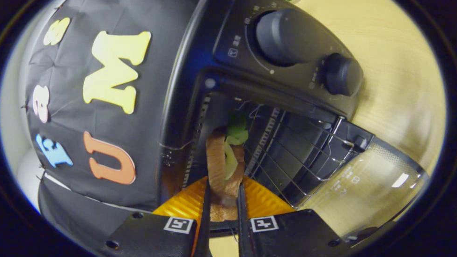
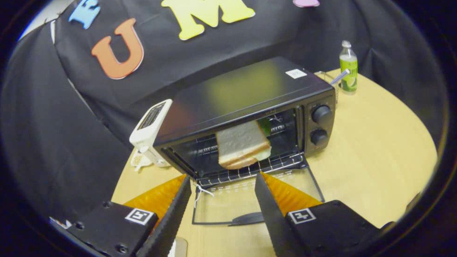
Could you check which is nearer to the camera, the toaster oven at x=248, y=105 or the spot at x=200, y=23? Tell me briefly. The toaster oven at x=248, y=105 is nearer.
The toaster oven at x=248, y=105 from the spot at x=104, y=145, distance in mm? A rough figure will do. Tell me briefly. My estimate is 918 millimetres.
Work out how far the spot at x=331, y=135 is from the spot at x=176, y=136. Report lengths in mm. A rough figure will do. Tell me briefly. Approximately 359 millimetres.
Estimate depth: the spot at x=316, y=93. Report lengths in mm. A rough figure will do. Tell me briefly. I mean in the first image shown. Around 89 millimetres.
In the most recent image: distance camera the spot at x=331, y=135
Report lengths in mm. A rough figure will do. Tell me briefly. The spot at x=331, y=135 sits about 319 millimetres away.
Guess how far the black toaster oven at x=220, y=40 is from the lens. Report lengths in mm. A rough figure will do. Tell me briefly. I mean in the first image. Its depth is about 57 millimetres.
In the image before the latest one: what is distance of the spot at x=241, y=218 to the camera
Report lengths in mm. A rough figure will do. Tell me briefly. The depth is 77 millimetres.
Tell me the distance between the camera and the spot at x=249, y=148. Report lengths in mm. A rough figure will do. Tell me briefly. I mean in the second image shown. Roughly 271 millimetres.
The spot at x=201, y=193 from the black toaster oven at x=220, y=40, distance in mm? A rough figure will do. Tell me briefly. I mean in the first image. It comes to 118 millimetres.
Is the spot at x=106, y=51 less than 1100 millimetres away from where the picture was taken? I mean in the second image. Yes.
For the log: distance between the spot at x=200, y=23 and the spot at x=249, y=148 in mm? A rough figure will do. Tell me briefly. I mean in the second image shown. ~589 millimetres
